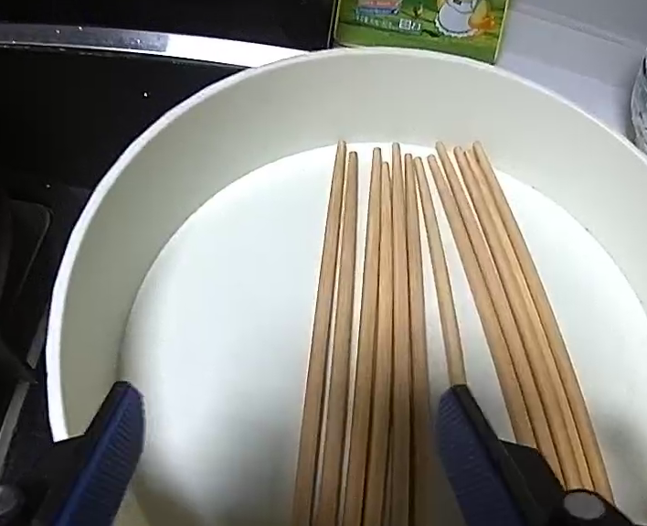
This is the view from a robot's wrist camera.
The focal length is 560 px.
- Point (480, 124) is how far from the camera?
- Approx. 288 mm
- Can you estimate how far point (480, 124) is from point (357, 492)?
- Approx. 196 mm
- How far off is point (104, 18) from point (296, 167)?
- Approx. 201 mm
